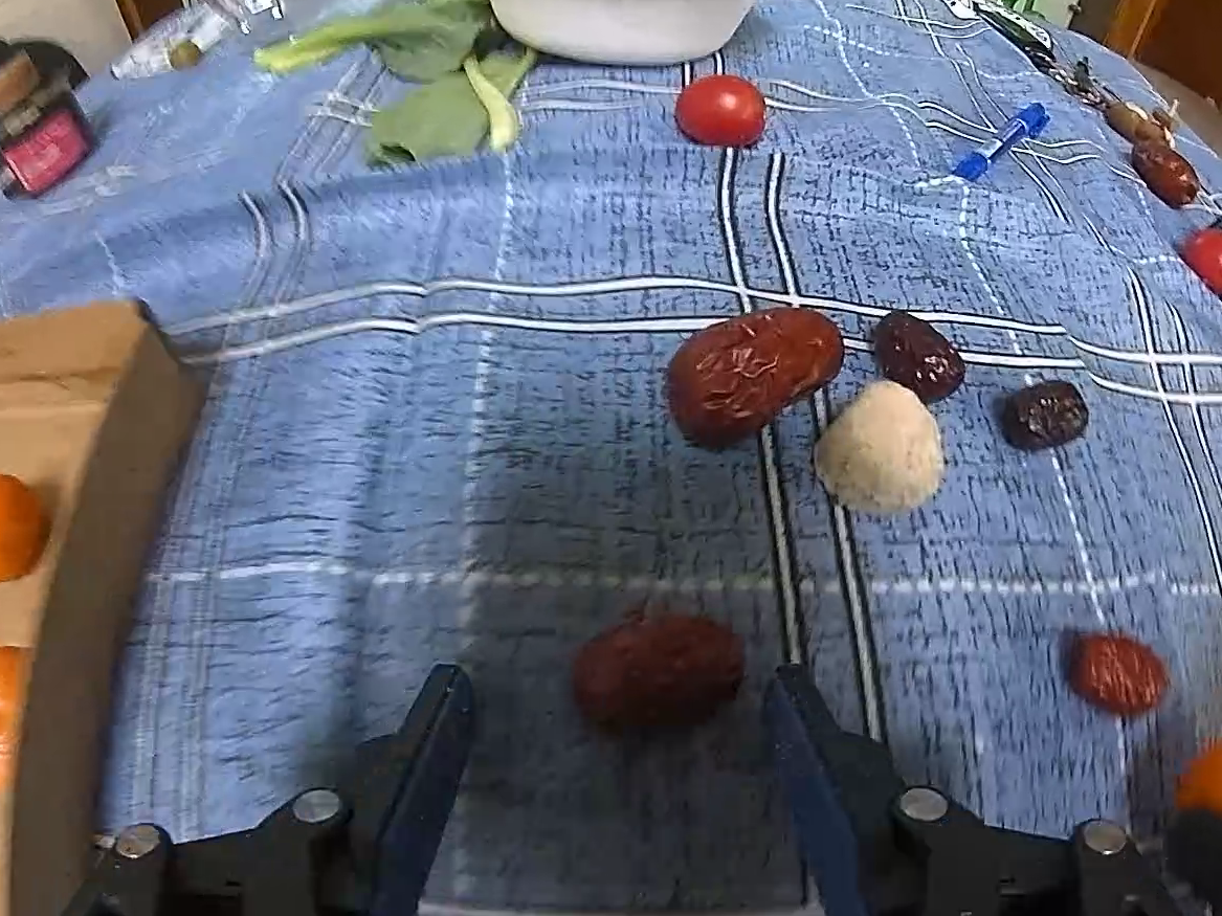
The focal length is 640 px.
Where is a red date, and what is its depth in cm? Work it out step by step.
Pixel: (657, 671)
Opposite edges: (571, 676), (745, 666)
Apparent size = sqrt((745 - 571)^2 + (676 - 666)^2) = 174 px
True size: about 3.3 cm
Distance = focal length * true size / apparent size = 640 * 3.3 / 174 = 12.1 cm
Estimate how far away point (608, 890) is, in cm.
10.9
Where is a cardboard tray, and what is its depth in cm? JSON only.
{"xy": [97, 431], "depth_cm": 11.1}
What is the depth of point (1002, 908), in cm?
5.7
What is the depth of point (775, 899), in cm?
10.7
